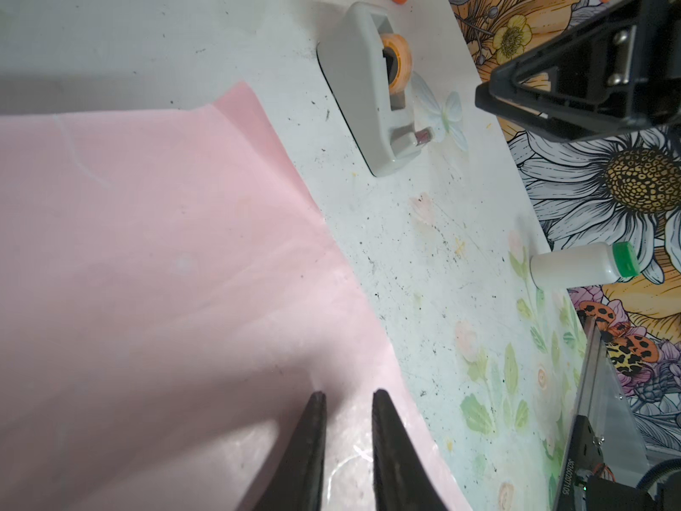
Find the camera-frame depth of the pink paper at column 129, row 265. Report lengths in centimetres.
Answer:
7.4 cm.
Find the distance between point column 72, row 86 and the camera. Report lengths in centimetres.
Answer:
14.0 cm.
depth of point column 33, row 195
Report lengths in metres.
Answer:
0.068 m.
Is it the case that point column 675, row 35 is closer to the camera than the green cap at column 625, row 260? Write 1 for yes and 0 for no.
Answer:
1
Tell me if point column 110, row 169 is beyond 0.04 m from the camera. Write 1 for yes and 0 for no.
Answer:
1
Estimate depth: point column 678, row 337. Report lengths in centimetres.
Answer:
46.2 cm.
